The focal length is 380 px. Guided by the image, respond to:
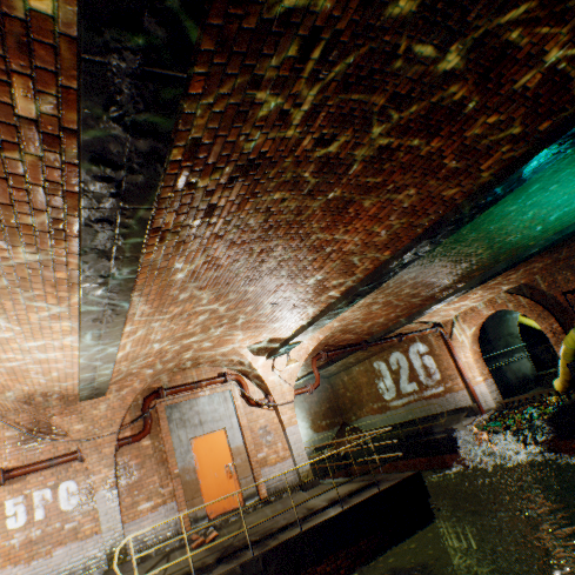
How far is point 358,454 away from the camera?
776 inches

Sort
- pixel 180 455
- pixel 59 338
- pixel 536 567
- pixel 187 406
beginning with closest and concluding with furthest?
pixel 59 338 → pixel 180 455 → pixel 187 406 → pixel 536 567

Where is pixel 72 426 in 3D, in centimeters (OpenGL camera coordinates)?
(-511, -330, -866)

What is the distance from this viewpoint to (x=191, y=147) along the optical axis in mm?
3084

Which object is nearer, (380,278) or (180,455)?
(380,278)

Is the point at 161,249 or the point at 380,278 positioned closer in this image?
the point at 161,249

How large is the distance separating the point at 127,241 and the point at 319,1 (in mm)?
2470

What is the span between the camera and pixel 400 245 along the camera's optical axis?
6.54 m

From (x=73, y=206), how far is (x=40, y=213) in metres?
0.30

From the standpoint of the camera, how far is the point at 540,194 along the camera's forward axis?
24.4ft

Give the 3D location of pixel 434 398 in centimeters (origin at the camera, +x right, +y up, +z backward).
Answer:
(712, -539, -1816)

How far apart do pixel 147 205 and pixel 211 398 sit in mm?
8829

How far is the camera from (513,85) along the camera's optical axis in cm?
401

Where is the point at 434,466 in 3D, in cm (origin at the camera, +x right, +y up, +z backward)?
(623, -761, -1574)

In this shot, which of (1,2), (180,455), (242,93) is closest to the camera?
(1,2)

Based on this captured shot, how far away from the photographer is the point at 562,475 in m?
11.7

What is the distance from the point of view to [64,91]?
90.5 inches

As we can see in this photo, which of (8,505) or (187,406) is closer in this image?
(8,505)

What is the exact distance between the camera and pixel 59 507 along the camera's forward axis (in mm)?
8357

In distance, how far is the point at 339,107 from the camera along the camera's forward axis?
360 cm

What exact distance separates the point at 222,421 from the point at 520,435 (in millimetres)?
10236

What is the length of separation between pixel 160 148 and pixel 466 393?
57.5ft

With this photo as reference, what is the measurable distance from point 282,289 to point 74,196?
476cm
